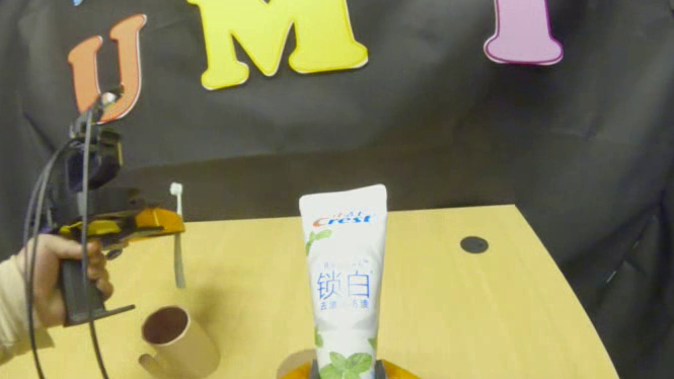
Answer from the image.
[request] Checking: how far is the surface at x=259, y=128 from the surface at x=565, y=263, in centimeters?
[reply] It's about 85.2 centimeters.
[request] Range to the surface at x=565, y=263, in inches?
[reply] It's roughly 27.4 inches from the lens.
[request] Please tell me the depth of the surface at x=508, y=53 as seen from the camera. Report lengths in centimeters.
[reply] It's roughly 48.7 centimeters from the lens.
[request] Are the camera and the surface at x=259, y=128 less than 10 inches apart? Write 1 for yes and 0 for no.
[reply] 0
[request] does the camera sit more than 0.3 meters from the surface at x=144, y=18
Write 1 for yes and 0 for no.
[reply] 1
